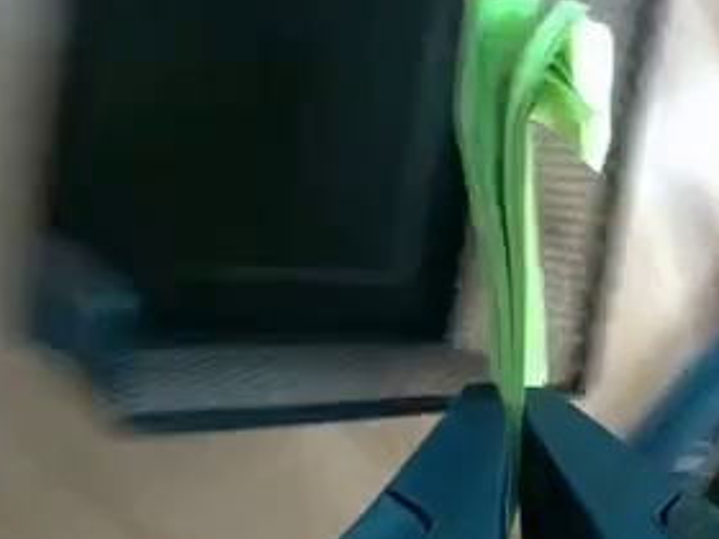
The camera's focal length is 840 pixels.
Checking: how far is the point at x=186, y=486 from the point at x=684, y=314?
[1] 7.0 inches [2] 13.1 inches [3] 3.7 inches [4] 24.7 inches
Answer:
1
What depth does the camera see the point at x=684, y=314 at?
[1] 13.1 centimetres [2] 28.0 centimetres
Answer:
2
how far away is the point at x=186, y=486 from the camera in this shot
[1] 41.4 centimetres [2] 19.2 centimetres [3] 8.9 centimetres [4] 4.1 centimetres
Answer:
2
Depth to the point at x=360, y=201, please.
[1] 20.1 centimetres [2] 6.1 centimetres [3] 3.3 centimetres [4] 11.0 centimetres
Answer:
1
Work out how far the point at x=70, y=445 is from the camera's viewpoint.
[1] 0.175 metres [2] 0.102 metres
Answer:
1
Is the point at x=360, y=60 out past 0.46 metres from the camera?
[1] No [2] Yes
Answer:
1
